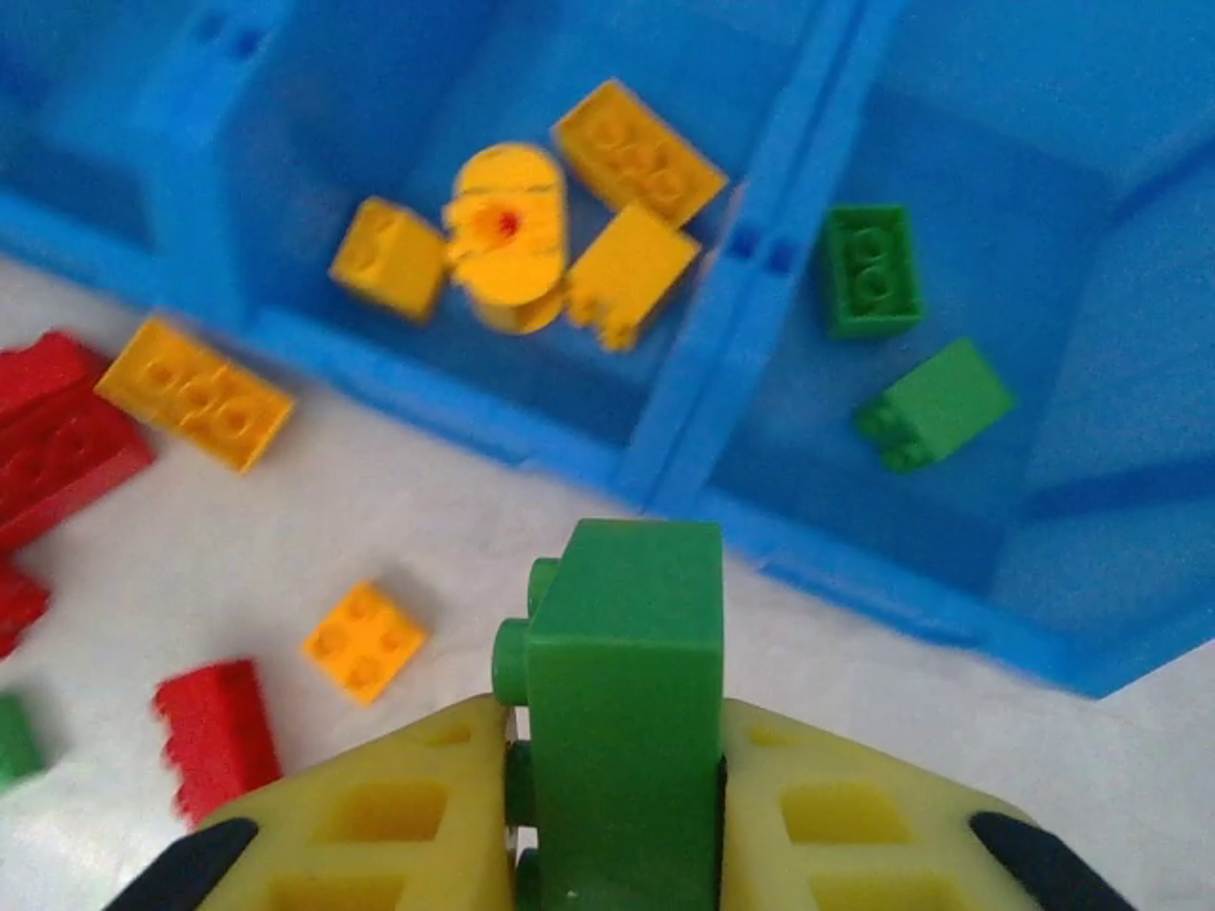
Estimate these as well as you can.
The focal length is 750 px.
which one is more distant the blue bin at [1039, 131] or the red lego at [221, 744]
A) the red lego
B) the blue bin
B
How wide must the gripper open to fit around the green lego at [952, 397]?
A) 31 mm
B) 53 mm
A
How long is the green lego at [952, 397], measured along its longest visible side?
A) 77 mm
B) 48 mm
B
